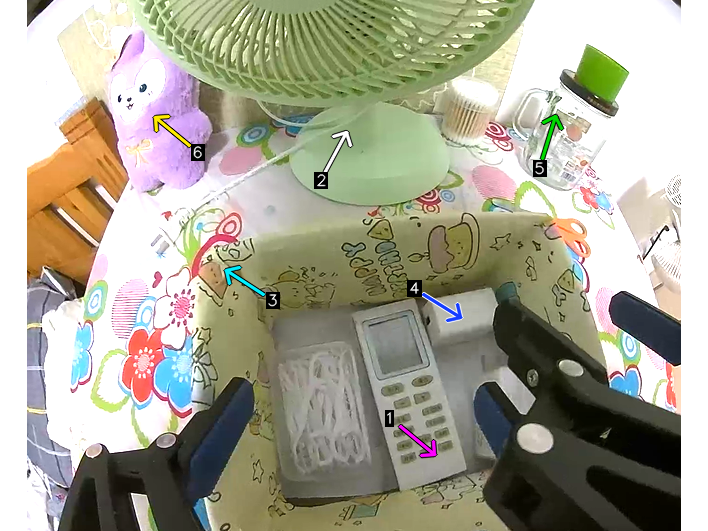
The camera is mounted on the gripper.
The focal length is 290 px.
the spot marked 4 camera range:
16.6 cm.
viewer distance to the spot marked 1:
14.1 cm.
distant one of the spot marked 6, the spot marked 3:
The spot marked 6.
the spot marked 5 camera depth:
22.2 cm.
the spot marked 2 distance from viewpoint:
27.3 cm.
